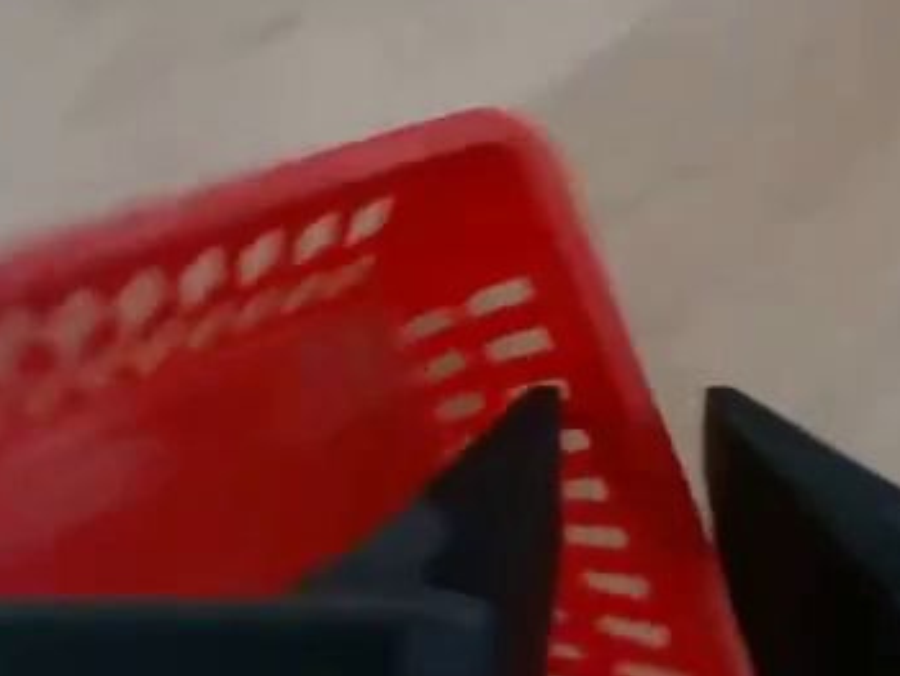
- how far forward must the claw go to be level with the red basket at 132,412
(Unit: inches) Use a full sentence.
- The forward distance from the fingertips along the gripper's axis to the red basket at 132,412 is 0.9 in.
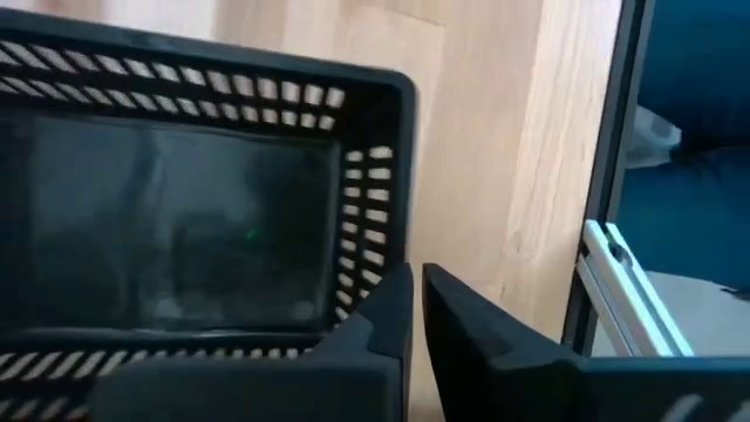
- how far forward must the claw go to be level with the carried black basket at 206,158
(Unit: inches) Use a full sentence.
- The forward distance from the fingertips along the gripper's axis to the carried black basket at 206,158 is 2.5 in.
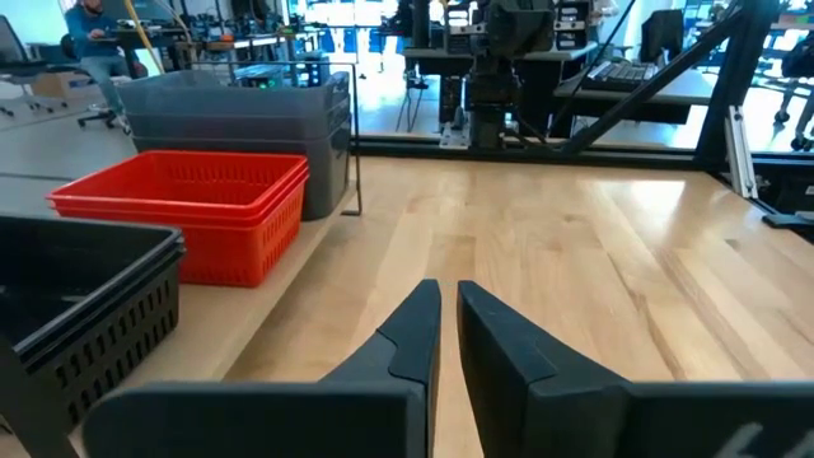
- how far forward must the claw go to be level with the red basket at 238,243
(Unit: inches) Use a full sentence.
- The forward distance from the fingertips along the gripper's axis to the red basket at 238,243 is 6.7 in.
